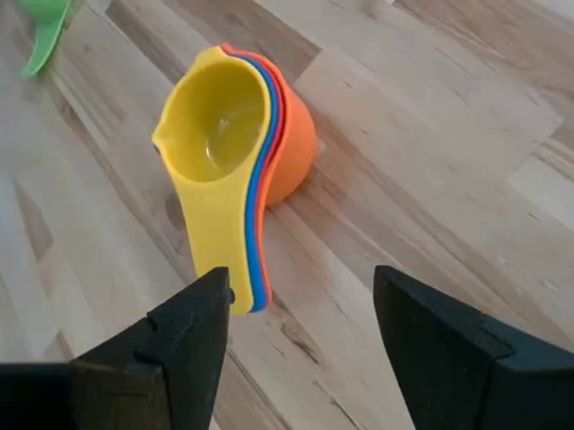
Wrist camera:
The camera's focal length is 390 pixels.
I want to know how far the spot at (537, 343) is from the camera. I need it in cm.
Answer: approximately 6.6 cm
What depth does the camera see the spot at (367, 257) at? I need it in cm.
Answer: approximately 22.3 cm
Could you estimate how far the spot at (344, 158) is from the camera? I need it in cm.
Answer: approximately 23.8 cm
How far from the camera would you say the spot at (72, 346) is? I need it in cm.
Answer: approximately 31.7 cm
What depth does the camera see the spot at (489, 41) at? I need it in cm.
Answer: approximately 21.2 cm
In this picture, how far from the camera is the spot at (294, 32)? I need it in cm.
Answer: approximately 26.8 cm
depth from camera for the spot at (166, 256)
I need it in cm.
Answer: approximately 28.7 cm
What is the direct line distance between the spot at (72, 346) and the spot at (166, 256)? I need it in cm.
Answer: approximately 12.5 cm
